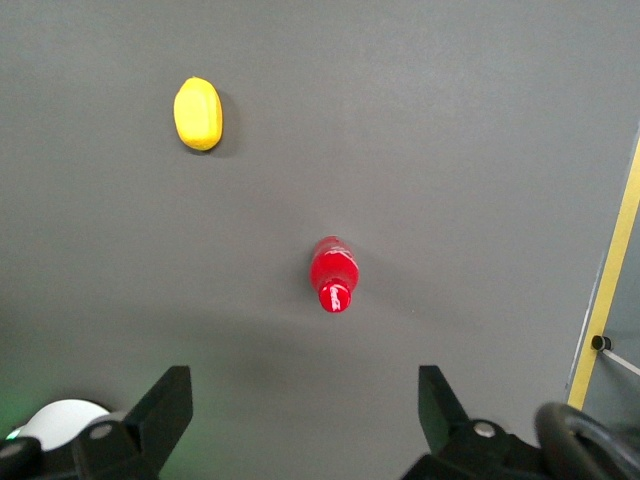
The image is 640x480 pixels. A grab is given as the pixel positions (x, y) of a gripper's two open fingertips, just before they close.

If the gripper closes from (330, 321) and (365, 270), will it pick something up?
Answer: Yes

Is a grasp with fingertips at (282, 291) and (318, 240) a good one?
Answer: No

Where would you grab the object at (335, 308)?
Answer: [[307, 285], [360, 278]]

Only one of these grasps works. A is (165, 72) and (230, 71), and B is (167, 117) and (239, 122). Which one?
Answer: B

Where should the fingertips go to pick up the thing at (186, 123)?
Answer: [[168, 113], [238, 123]]

